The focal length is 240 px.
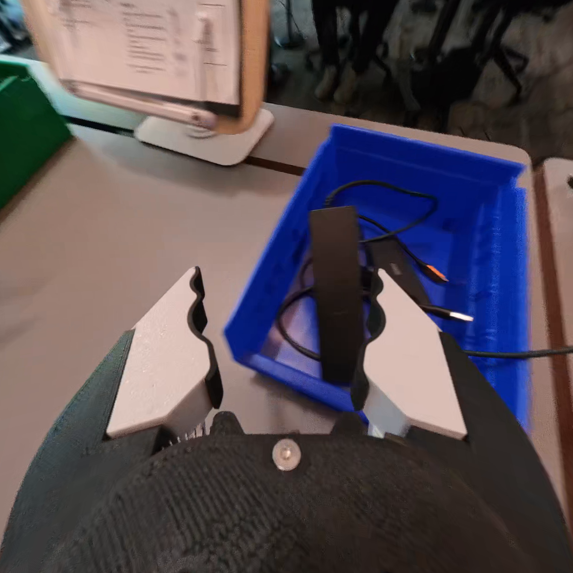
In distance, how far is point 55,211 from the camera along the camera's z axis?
0.38 metres

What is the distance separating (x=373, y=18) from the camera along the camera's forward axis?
4.434ft

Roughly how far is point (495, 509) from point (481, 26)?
2040 mm

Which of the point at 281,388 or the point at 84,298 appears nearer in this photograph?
the point at 281,388

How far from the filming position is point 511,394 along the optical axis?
168 millimetres

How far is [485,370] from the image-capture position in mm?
196

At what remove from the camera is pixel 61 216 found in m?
0.38

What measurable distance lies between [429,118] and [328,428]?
199.8 centimetres

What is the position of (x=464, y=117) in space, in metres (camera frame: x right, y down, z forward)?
(1.158, -1.098, 1.564)

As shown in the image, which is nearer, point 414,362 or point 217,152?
point 414,362

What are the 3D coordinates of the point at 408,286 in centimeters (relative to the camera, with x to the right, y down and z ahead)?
(13.1, 0.0, 25.7)

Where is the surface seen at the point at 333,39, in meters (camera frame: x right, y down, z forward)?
(0.297, -1.548, 1.514)

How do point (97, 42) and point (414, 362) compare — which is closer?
point (414, 362)

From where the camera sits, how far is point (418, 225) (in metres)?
0.35

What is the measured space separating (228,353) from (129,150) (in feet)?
1.39

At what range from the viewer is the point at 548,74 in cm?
174.1

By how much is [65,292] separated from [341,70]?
216.4 centimetres

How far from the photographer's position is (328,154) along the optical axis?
29.6 cm

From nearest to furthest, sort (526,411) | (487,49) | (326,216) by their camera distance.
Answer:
1. (526,411)
2. (326,216)
3. (487,49)

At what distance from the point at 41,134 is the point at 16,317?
32.2 centimetres

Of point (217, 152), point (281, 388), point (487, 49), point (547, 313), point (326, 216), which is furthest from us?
point (487, 49)

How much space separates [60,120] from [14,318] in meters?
0.36

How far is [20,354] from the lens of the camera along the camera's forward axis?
0.29 meters
